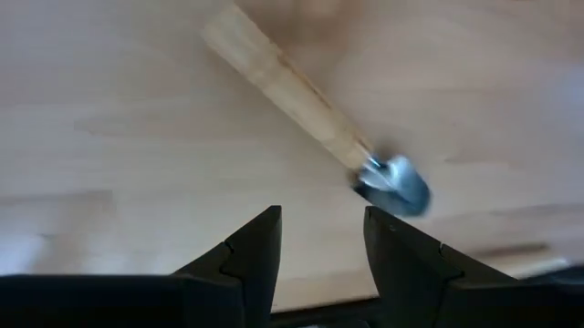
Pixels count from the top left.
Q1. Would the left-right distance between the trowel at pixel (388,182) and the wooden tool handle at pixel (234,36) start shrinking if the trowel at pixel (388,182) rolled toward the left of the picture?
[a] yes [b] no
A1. a

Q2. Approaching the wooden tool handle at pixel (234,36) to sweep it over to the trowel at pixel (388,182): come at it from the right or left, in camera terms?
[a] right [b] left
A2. b

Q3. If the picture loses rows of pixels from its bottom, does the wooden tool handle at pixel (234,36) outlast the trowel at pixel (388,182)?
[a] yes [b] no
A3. a

